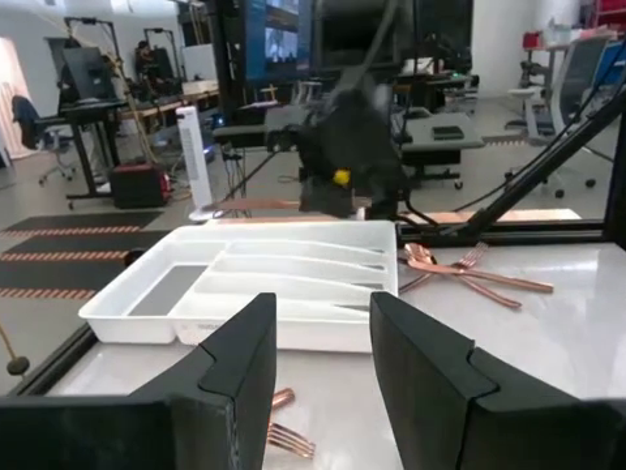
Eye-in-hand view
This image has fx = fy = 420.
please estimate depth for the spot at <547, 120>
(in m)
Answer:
3.698
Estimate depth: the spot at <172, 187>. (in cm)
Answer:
443.6
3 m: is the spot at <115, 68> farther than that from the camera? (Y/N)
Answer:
Y.
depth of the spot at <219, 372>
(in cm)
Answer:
6.3
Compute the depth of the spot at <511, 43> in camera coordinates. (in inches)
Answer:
209.9
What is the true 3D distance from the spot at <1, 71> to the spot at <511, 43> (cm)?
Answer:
644.9
